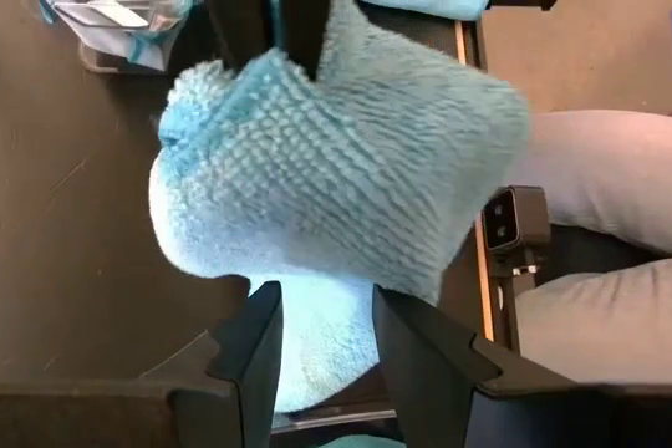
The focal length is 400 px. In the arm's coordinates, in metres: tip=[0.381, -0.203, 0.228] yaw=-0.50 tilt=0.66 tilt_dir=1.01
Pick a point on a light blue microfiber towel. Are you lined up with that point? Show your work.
Light blue microfiber towel: at (326, 179)
Spot straight below the gripper: (328, 299)
Offset right in the image ≈ -0.004 m
Offset up in the image ≈ 0.018 m
Image right, in the arm's axes = (cos(yaw), sin(yaw)) = (cos(-0.50), sin(-0.50)) = (0.878, -0.479)
Image up, in the arm's axes = (-sin(yaw), cos(yaw)) = (0.479, 0.878)
Move = offset right · image right + offset up · image up = -0.004 · (0.878, -0.479) + 0.018 · (0.479, 0.878) = (0.005, 0.018) m
New position = tip + move = (0.381, -0.203) + (0.005, 0.018) = (0.386, -0.185) m
Distance to move = √(0.005² + 0.018²) = 0.019 m
Lined up (within 0.02 m)? 0.019 < 0.02, so yes
